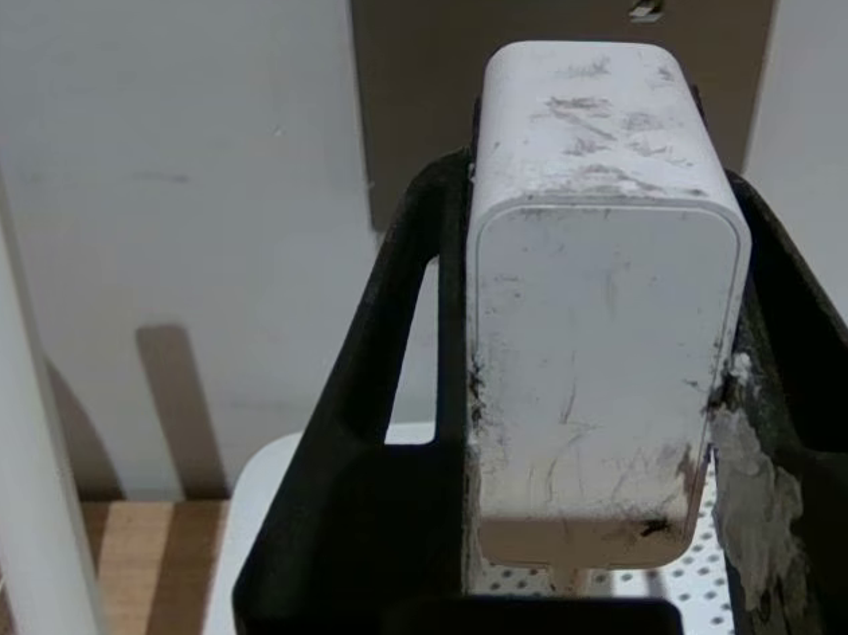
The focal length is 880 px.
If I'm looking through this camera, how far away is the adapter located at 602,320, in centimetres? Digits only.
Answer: 9.5
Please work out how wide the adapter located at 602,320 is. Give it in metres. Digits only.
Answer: 0.030
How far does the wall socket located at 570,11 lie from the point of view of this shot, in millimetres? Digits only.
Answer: 185
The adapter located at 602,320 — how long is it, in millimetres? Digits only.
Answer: 69
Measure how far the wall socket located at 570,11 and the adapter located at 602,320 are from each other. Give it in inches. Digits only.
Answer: 4.1
